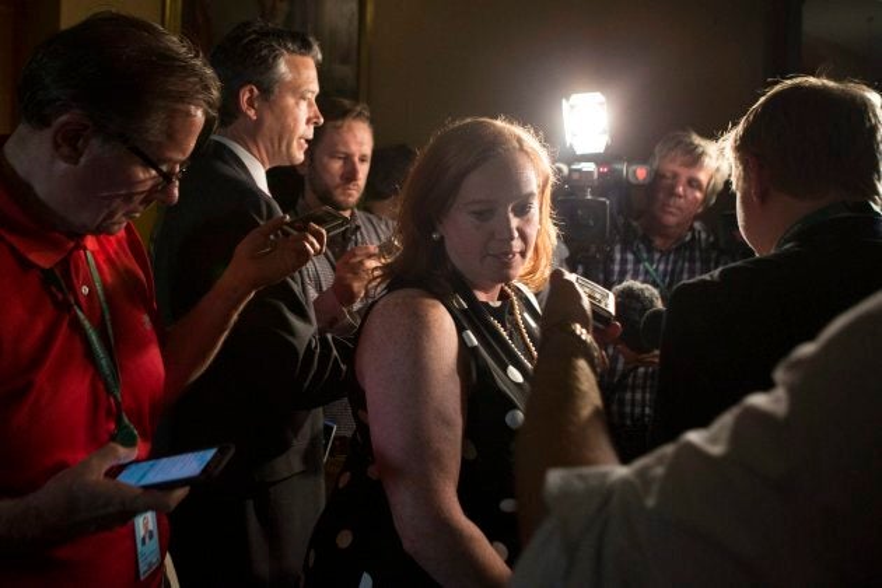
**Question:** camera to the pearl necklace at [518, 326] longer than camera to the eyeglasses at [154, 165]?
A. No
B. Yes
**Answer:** B. Yes

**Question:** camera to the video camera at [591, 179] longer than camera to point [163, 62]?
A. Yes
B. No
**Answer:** A. Yes

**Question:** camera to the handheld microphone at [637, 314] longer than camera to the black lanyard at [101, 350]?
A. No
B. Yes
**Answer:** B. Yes

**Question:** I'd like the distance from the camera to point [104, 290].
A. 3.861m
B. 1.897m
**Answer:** B. 1.897m

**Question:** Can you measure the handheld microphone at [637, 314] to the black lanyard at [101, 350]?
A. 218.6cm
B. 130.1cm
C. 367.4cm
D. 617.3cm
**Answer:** B. 130.1cm

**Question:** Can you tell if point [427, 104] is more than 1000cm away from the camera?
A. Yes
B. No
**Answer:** B. No

